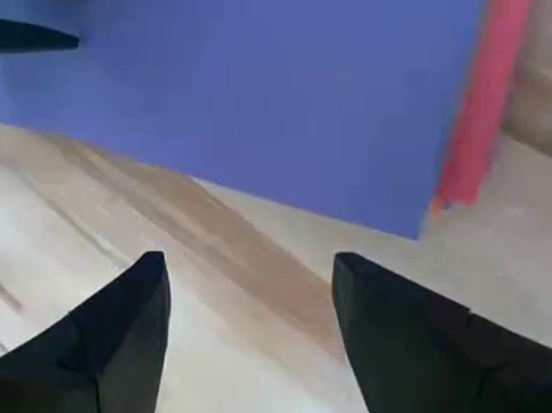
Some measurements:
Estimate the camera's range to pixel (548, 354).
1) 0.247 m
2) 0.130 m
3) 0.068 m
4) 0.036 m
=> 3)
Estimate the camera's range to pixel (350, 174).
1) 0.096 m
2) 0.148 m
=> 2)
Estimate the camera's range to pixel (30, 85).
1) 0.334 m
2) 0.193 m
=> 2)
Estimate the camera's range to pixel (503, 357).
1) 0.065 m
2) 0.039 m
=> 1)
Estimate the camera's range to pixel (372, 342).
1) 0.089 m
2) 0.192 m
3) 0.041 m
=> 1)
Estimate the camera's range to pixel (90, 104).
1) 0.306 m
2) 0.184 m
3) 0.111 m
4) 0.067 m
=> 2)
